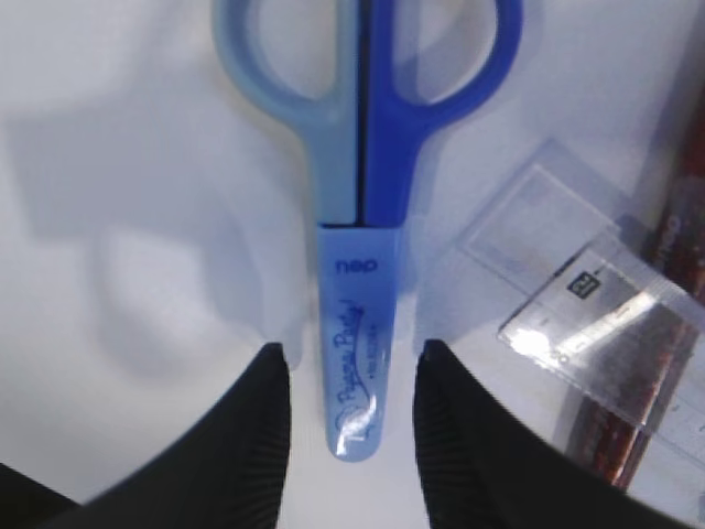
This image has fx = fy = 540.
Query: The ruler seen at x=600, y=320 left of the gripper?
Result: No
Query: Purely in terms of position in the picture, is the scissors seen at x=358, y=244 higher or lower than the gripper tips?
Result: Higher
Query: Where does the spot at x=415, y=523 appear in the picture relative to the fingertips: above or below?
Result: Below
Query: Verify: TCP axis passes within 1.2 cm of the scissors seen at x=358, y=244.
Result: No
